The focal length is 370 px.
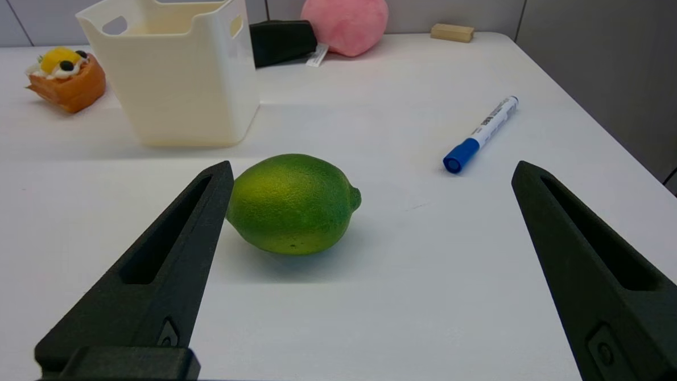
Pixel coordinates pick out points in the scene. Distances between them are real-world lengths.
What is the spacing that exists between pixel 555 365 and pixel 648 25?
24.43 inches

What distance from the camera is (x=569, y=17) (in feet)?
1.83

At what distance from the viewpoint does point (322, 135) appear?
0.36m

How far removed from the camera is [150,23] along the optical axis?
0.35 m

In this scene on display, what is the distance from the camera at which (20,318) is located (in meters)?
0.22

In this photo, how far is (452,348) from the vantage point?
0.643 ft

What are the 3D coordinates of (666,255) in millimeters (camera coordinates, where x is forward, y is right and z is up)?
(235, 211, -42)

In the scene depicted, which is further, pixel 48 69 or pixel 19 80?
pixel 19 80

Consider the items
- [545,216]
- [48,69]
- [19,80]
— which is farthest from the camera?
[19,80]

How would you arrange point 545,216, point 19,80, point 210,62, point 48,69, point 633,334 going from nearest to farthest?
point 633,334, point 545,216, point 210,62, point 48,69, point 19,80

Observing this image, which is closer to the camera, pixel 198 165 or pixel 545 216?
pixel 545 216

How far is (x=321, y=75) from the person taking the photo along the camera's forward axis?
1.570ft

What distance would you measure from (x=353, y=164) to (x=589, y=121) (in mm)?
248

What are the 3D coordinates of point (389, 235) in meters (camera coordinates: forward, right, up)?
(0.260, 0.036, -0.032)

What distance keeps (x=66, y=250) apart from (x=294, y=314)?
7.01 inches

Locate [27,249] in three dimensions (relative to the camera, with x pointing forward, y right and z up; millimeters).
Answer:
(264, -226, -42)

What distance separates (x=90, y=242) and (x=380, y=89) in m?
0.33

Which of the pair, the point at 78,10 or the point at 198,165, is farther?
the point at 78,10

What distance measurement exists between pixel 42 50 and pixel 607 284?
81.2cm

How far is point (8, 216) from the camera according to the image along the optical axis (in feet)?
0.96

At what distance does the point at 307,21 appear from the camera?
511mm

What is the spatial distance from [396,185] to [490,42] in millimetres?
376

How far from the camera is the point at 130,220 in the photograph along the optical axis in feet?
0.93
